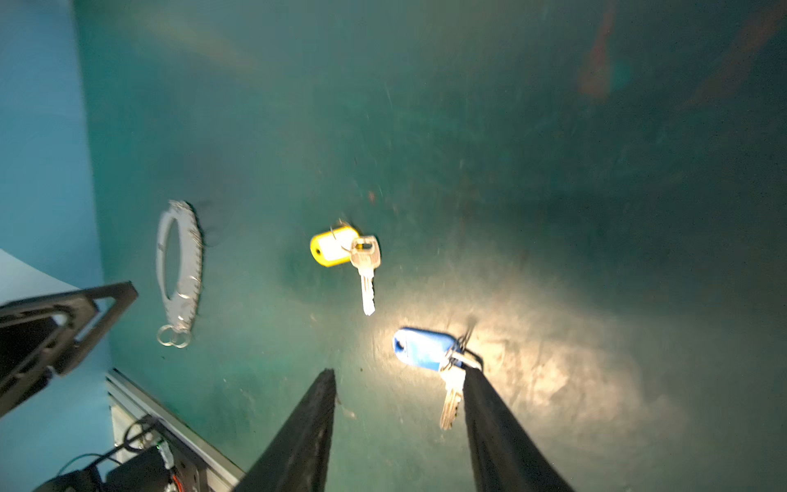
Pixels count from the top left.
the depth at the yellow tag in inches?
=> 8
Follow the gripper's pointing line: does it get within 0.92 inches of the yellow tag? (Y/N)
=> N
